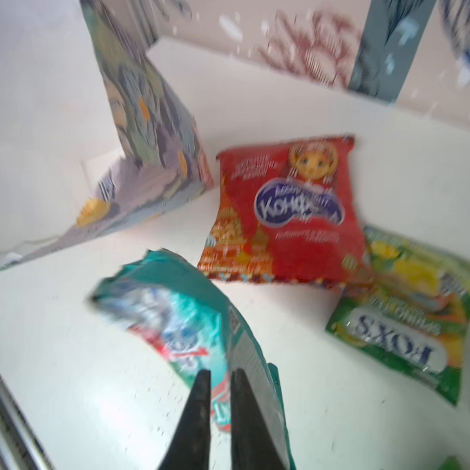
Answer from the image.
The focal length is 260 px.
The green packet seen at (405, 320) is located 11.4 inches from the end effector's fingertips.
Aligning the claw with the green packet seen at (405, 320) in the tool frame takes 8.1 inches right and 4.9 inches down.
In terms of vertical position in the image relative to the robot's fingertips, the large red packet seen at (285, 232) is further up.
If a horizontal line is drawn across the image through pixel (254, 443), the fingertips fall above it.
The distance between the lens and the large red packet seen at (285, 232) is 13.4 inches.
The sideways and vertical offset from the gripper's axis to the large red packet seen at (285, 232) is 3.3 inches right and 2.5 inches down.
